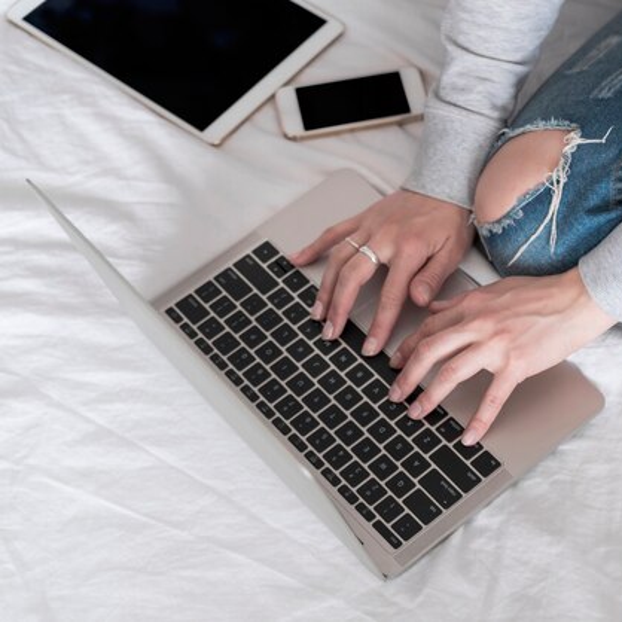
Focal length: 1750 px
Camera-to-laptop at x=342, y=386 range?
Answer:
1.35 m
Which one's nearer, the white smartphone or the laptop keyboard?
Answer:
The laptop keyboard
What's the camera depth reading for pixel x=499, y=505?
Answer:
1.32 m
